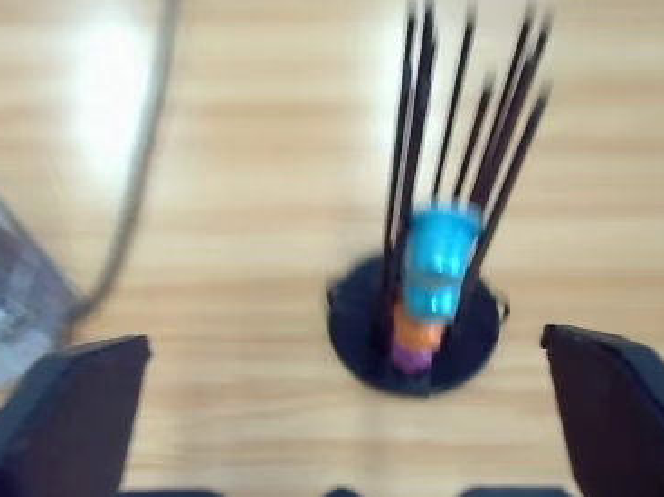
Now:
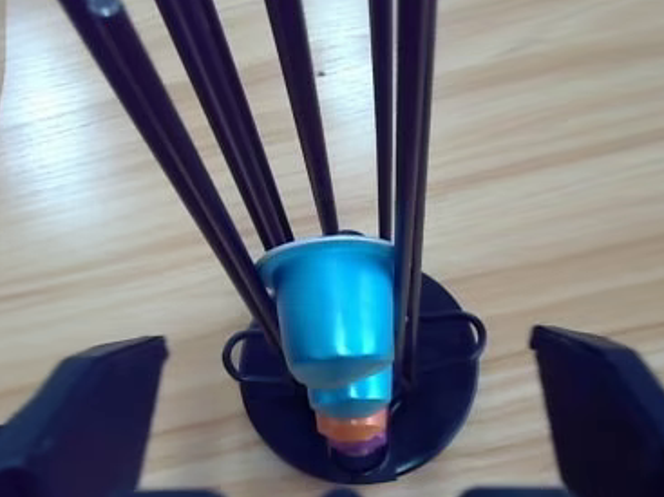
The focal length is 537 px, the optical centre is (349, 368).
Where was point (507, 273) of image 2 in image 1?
[532, 280]
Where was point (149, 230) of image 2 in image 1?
[278, 198]
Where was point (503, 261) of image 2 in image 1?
[531, 271]
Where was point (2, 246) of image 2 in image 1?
[168, 188]
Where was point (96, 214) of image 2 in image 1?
[241, 179]
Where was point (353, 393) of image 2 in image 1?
[436, 302]
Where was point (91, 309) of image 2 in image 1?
[228, 245]
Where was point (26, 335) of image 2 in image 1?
[177, 253]
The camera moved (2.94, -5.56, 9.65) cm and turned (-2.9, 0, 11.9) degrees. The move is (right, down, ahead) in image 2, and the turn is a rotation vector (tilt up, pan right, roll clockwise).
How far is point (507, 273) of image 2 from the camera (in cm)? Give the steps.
Match in image 1: (532, 280)
Lens distortion: small
Corrected for the turn = (532, 280) rotated by (2.9, 0, -11.9) degrees = (509, 216)
Disparity in y = 216 − 273 = -57 px
Pixels from centre = 216 − 368 = -152 px
Depth = (focal length × move down − pixels from centre × move ahead) / disparity = (537 × (-5.56) − (-152) × 9.65) / (-57) = (-2985.72 − (-1466.8)) / (-57) = -1518.92 / (-57) = 26.6 cm
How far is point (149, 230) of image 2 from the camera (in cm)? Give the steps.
Match in image 1: (278, 198)
Lens distortion: small
Corrected for the turn = (278, 198) rotated by (2.9, 0, -11.9) degrees = (240, 187)
Disparity in x = 240 − 149 = 91 px
Pixels from centre = 240 − 349 = -109 px
Depth = (focal length × move right − pixels from centre × move ahead) / disparity = (537 × 2.94 − (-109) × 9.65) / 91 = (1578.78 − (-1051.85)) / 91 = 2630.63 / 91 = 28.9 cm
